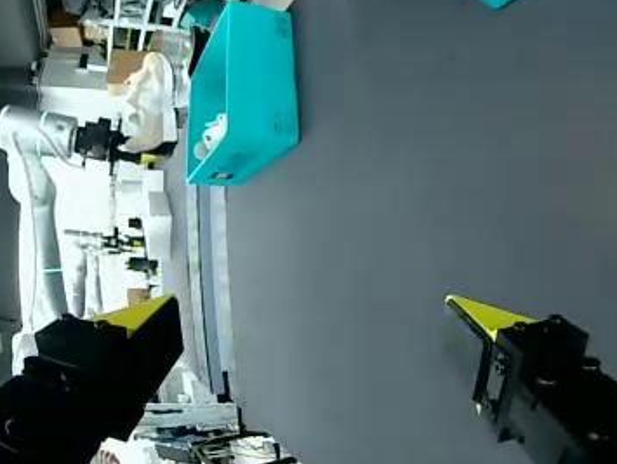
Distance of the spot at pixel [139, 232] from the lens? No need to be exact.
roughly 401 cm

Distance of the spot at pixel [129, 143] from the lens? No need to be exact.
roughly 72 cm

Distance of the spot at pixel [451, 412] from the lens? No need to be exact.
roughly 36 cm

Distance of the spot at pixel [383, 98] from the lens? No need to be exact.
roughly 44 cm

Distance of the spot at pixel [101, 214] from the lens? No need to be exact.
roughly 432 cm

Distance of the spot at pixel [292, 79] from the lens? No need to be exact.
roughly 65 cm

